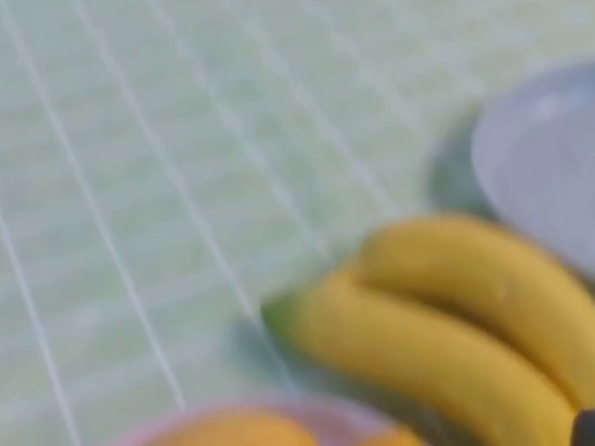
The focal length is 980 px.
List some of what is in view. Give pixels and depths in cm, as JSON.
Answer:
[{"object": "bananas", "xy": [442, 354], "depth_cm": 40.0}]

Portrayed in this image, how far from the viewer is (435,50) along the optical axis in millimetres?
645

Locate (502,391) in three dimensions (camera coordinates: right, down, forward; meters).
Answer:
(0.080, 0.067, 0.385)

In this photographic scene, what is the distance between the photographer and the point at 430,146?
56.9 centimetres

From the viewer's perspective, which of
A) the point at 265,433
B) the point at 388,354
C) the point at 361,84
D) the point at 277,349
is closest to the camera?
the point at 265,433

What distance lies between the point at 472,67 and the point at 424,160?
0.10 m

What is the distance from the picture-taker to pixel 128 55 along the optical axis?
0.65 metres

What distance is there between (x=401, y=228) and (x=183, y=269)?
11.4cm

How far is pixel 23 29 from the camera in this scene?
0.68m

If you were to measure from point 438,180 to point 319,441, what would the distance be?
0.634 ft

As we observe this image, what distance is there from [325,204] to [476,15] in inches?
8.68

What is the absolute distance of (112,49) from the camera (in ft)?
2.16

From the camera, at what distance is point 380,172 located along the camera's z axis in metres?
0.55

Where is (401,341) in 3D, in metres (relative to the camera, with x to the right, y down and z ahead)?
(0.044, 0.050, 0.408)

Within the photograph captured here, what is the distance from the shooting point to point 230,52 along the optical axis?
2.135 feet

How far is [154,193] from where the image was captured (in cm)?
54.4

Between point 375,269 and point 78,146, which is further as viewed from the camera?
point 78,146

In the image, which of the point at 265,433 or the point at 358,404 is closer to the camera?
the point at 265,433
